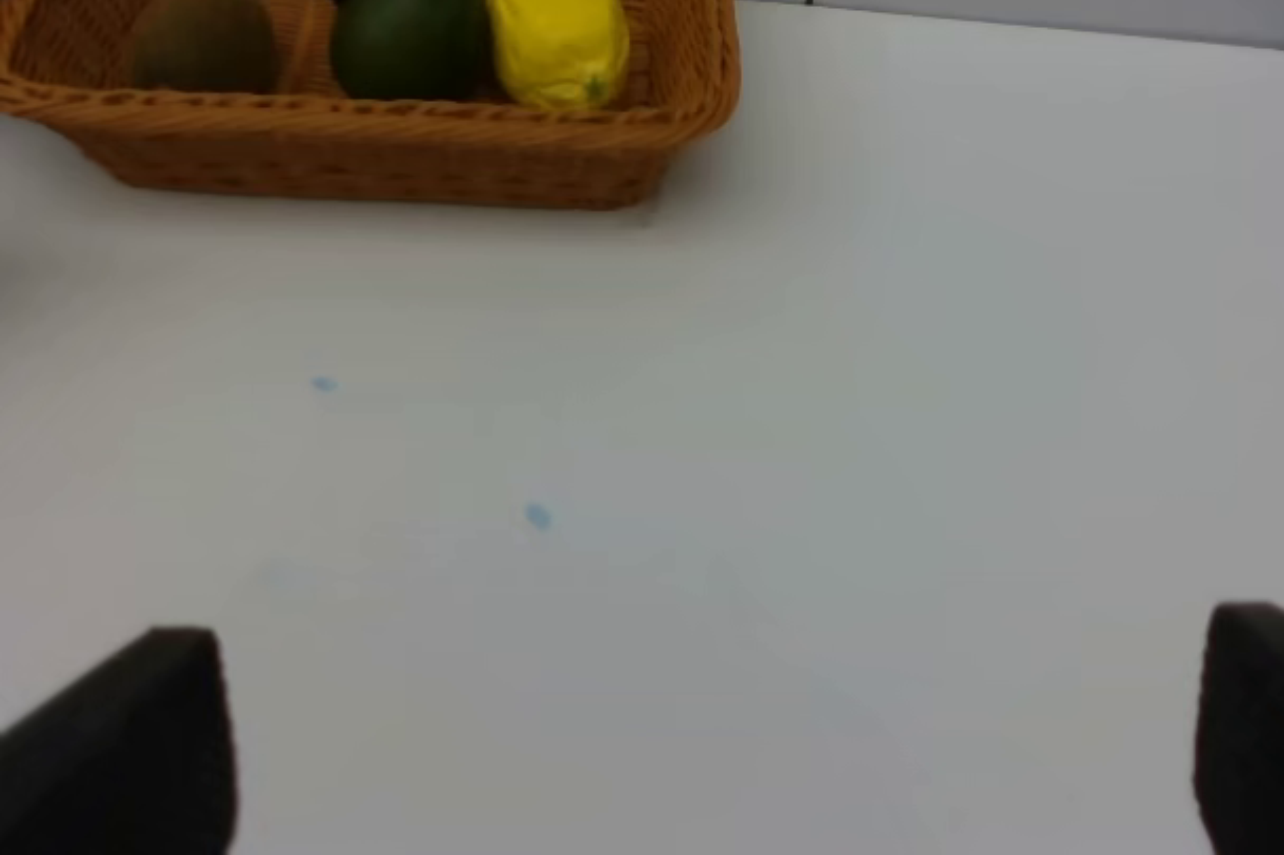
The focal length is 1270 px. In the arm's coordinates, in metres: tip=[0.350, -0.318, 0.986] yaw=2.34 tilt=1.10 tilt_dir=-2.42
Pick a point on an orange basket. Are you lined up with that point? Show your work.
Orange basket: pixel (381, 161)
Going straight down, the gripper lands: below the picture
Error right in the picture ≈ -0.100 m
Error up in the picture ≈ 0.348 m
Picture right, in the arm's axes = (cos(yaw), sin(yaw)) = (cos(2.34), sin(2.34)) = (-0.696, 0.718)
Picture up, in the arm's axes = (-sin(yaw), cos(yaw)) = (-0.718, -0.696)
Move = error right × picture right + error up × picture up = -0.100 × (-0.696, 0.718) + 0.348 × (-0.718, -0.696) = (-0.180, -0.314) m
Target = tip + move = (0.350, -0.318) + (-0.180, -0.314) = (0.170, -0.632) m
Length of the move = √((-0.180)² + (-0.314)²) = 0.362 m
Lined up (within 0.02 m)? 0.362 ≥ 0.02, so no
